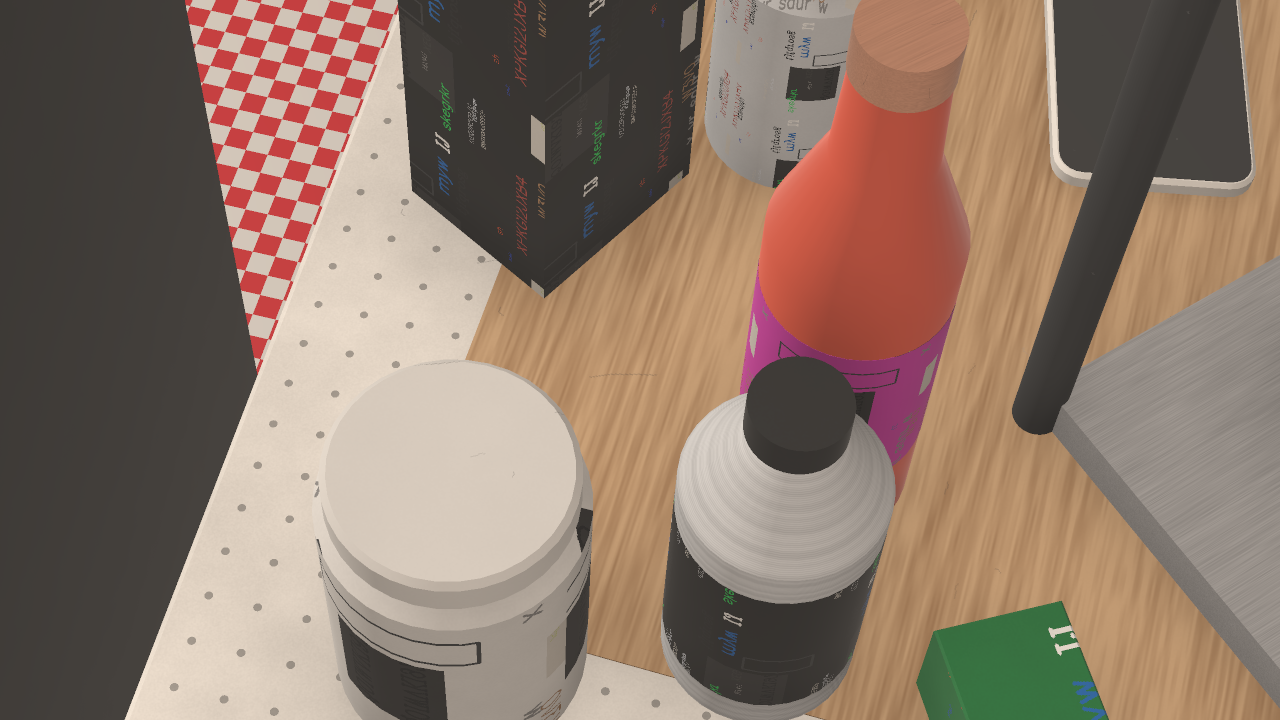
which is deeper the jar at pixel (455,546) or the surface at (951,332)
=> From the camera's viewpoint, the farther of the jar at pixel (455,546) and the surface at (951,332) is the surface at (951,332).
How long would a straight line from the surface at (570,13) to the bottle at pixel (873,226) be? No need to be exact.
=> Going straight from the surface at (570,13) to the bottle at pixel (873,226) covers 5 in.
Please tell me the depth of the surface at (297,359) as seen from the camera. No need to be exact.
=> The picture puts the surface at (297,359) at a depth of 32 in.
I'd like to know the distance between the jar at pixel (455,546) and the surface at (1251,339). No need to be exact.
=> In the real scene, the jar at pixel (455,546) and the surface at (1251,339) are separated by 13 in, point to point.
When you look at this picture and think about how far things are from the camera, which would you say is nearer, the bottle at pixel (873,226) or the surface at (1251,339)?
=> Of the bottle at pixel (873,226) and the surface at (1251,339), the shallower in depth is the bottle at pixel (873,226).
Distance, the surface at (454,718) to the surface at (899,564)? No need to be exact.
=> The surface at (454,718) and the surface at (899,564) sit about 7 in from each other.
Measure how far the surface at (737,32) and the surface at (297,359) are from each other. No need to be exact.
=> Going straight from the surface at (737,32) to the surface at (297,359) covers 7 in.
